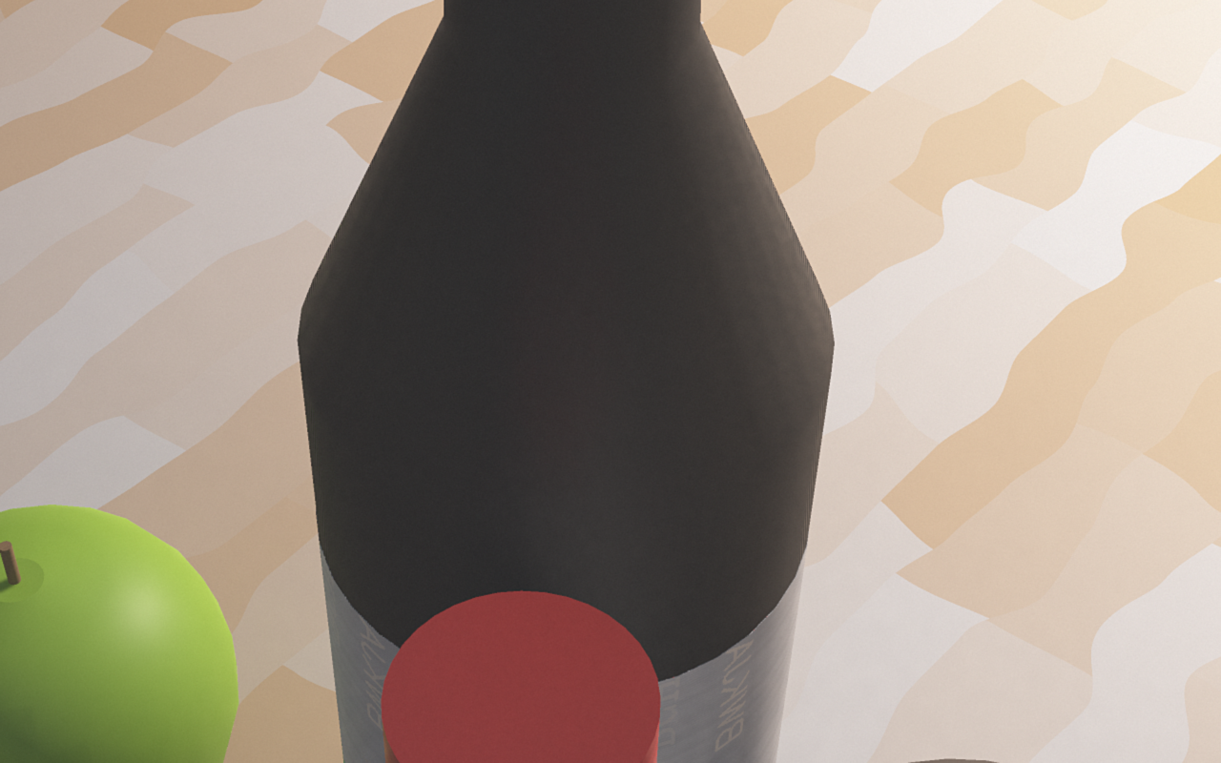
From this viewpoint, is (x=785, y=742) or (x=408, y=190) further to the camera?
(x=785, y=742)

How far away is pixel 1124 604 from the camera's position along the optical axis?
1.625 ft

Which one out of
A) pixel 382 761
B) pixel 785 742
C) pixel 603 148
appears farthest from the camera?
pixel 785 742

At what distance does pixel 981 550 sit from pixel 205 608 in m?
0.197

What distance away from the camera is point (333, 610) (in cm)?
30.8

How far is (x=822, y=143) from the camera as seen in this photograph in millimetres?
623

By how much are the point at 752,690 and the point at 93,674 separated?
0.482ft

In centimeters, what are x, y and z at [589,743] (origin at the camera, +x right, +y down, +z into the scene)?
(-0.2, 3.8, 21.4)

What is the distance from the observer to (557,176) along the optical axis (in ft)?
0.801

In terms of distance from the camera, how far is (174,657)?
402 mm

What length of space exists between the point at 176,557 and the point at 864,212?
0.844ft

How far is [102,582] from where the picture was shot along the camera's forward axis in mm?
401

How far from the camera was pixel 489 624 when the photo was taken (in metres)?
0.225

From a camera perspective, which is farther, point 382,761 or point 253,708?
point 253,708

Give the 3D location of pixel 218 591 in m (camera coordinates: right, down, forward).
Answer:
(-0.095, 0.051, 0.490)

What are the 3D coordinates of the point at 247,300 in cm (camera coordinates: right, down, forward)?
(-10.1, -2.2, 56.5)

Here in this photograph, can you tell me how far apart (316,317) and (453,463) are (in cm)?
3.3

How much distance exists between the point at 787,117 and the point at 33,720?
1.087ft

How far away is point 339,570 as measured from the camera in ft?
0.970

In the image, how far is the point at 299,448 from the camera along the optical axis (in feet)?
1.723

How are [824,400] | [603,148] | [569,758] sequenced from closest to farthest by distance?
1. [569,758]
2. [603,148]
3. [824,400]

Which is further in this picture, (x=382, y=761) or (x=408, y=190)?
(x=382, y=761)

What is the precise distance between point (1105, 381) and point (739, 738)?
0.884 ft
